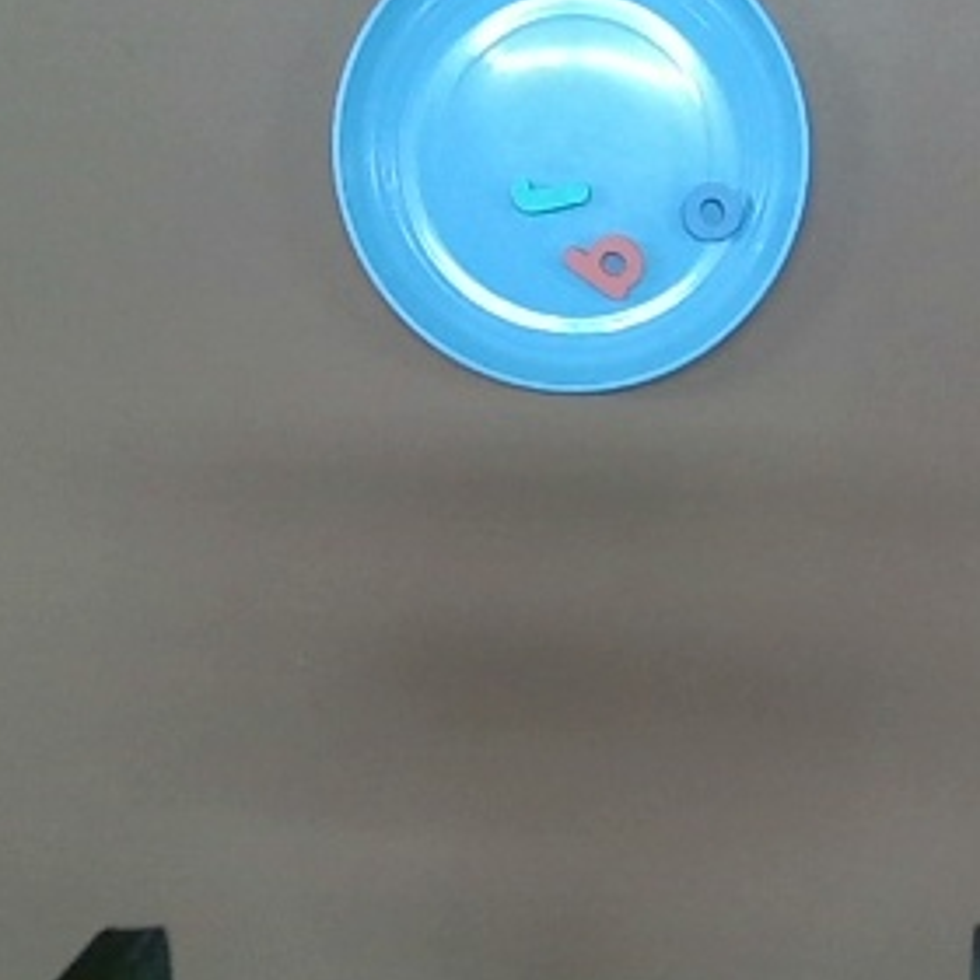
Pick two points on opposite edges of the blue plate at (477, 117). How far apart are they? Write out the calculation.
Actual size ≈ 19.9 cm
Edge pixels: (330, 150), (810, 150)
Size in pixels = 810 - 330 = 480 px
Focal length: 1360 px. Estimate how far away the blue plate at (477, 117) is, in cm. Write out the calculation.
Depth = focal length · actual size / size in pixels = 1360 · 19.9 / 480 = 56.4 cm
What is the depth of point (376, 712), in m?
0.64
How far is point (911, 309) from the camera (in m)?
0.60
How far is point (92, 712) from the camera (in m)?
0.64
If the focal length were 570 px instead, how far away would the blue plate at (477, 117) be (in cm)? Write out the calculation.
Depth = focal length · actual size / size in pixels = 570 · 19.9 / 480 = 23.6 cm
